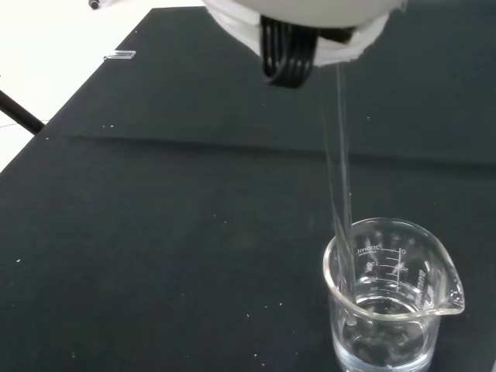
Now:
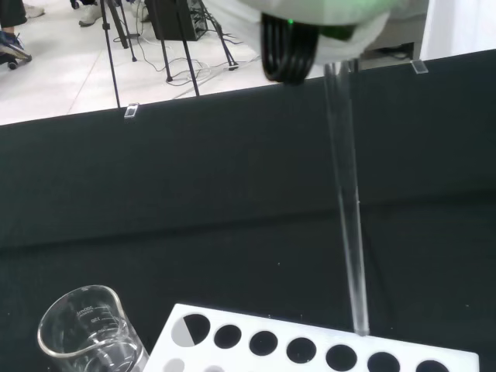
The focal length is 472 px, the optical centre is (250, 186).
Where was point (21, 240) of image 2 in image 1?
[235, 138]
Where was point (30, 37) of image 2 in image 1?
out of view
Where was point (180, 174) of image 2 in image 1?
[436, 92]
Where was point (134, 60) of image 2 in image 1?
out of view
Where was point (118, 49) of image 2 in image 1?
out of view
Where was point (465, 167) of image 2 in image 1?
out of view
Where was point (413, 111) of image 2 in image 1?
out of view
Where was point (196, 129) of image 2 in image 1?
[453, 39]
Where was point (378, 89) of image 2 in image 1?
out of view
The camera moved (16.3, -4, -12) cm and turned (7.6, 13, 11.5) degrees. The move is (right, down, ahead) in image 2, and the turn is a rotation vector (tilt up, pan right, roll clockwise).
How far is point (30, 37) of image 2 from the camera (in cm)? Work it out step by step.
Same point in image 1: out of view, so can't triangulate
Depth ~ 340.3 cm
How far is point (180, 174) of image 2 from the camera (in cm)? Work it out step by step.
Same point in image 1: (436, 92)
Lens distortion: small
Corrected for the turn = (436, 92) rotated by (-7.6, -13, -11.5) degrees = (304, 137)
Parallax in x = 304 - 180 = 124 px
Pixels from centre = 304 - 250 = 54 px
Depth = (focal length * move right - pixels from centre * move ahead) / parallax = (472 * 16.3 - 54 * (-12)) / 124 = (7693.6 - (-648)) / 124 = 8341.6 / 124 = 67.3 cm
